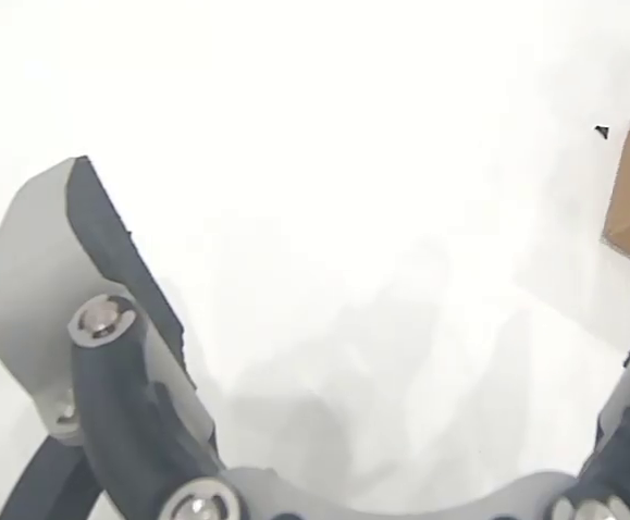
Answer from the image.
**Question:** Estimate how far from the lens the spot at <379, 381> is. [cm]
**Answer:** 17.9 centimetres, roughly.

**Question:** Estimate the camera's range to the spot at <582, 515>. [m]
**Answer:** The depth is 0.058 metres.

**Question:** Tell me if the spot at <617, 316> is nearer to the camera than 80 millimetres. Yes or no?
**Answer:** no

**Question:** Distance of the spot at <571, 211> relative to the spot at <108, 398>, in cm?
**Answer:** Just about 20.0 centimetres.

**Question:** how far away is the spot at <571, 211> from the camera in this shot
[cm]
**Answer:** Estimated at 21.5 centimetres.

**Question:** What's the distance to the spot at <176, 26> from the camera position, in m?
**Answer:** The depth is 0.217 metres.

